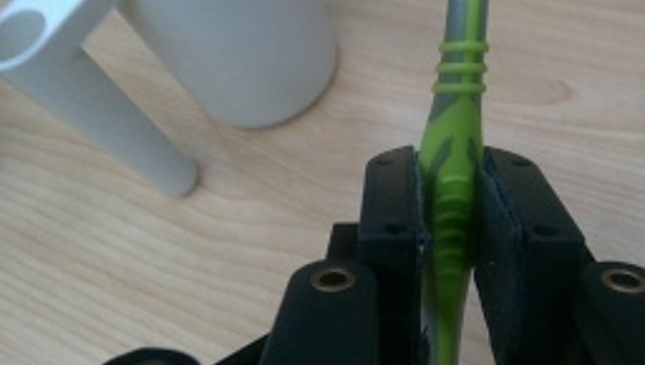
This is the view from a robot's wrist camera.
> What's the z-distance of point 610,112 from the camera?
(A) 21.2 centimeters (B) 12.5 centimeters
(A) 21.2 centimeters
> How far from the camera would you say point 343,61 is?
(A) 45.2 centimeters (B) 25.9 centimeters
(B) 25.9 centimeters
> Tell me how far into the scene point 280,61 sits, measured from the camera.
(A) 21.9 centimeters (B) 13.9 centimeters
(A) 21.9 centimeters
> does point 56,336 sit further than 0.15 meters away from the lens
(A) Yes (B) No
(A) Yes
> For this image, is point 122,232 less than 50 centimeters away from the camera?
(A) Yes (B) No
(A) Yes
